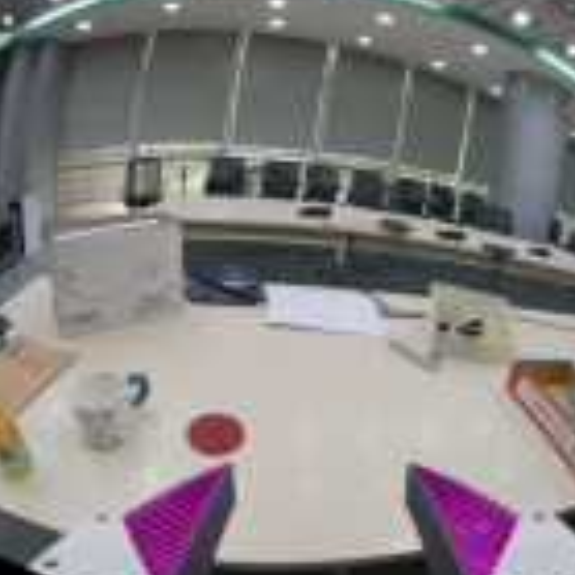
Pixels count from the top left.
<question>Give the depth of point (39, 262) relative to the camera. [metres] A rough figure will do. Just the number.</question>
<answer>3.4</answer>
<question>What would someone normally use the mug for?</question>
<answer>It's normally used for drinking hot drinks such as tea or coffee.</answer>
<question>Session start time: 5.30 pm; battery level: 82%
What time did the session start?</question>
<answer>The session started at 5.30 pm.</answer>
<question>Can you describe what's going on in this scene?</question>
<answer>A gripper reaches over a pale table in what looks like a large meeting room, with a row of dark chairs and another long table further back. Various items are spread across the near table, including a mug, some papers and a few boxes. Grey blinds cover the far windows, and small lights shine from the ceiling.</answer>
<question>Depth reading at the red coaster near (217, 432) (metres)? A rough figure will do. Just the number.</question>
<answer>0.5</answer>
<question>Could you work out the distance between point (407, 229) and the table near (316, 390) (metres)? A rough figure will do. Just the number.</question>
<answer>1.8</answer>
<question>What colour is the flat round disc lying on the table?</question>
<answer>Dark red.</answer>
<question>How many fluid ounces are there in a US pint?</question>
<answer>There are 16 US fluid ounces in a US pint.</answer>
<question>What distance is there between the red coaster near (217, 432) and point (543, 192) (metres)? A rough figure will do. Just the number.</question>
<answer>4.9</answer>
